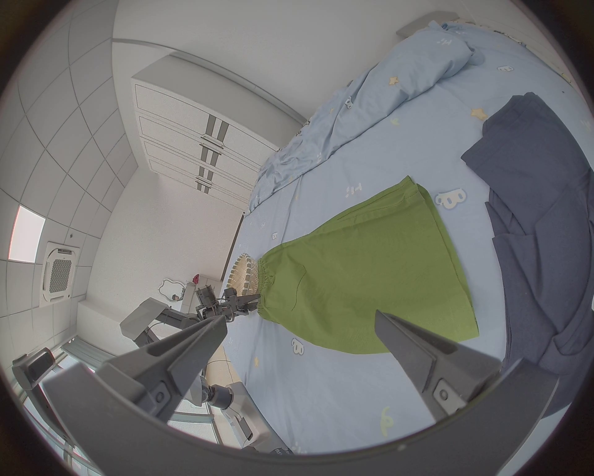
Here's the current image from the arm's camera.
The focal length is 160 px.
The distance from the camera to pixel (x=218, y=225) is 321.9 cm.
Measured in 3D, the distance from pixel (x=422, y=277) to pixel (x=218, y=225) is 356.2 cm.
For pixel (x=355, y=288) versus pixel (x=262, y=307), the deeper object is pixel (x=262, y=307).
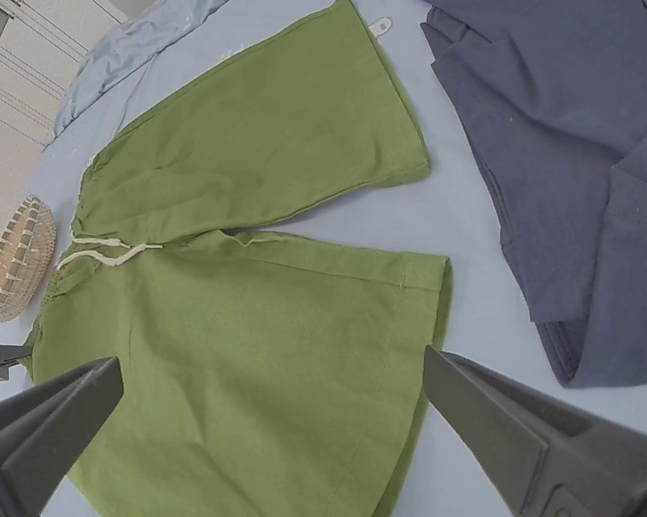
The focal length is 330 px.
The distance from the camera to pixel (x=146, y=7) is 103.0 cm.
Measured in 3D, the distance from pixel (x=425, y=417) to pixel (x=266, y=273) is 13.6 cm.
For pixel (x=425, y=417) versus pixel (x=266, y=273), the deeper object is pixel (x=266, y=273).
